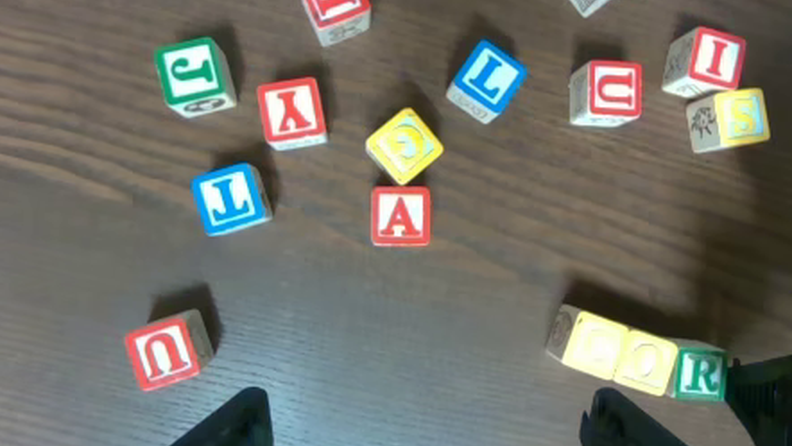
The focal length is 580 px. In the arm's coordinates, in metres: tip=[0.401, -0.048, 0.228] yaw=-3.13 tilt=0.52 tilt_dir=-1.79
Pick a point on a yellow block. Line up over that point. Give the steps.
Yellow block: at (405, 149)
Spot straight below the gripper: (367, 294)
Gap right in the image ~ 0.018 m
Gap up in the image ~ 0.078 m
Image right, in the arm's axes = (cos(yaw), sin(yaw)) = (cos(-3.13), sin(-3.13)) = (-1.000, -0.012)
Image up, in the arm's axes = (-sin(yaw), cos(yaw)) = (0.012, -1.000)
Move = gap right * image right + gap up * image up = 0.018 * (-1.000, -0.012) + 0.078 * (0.012, -1.000) = (-0.017, -0.078) m
Goal = tip + move = (0.401, -0.048) + (-0.017, -0.078) = (0.384, -0.126) m
Length of the move = sqrt((-0.017)**2 + (-0.078)**2) = 0.080 m
Already lined up (within 0.02 m)? 0.080 >= 0.02, so no
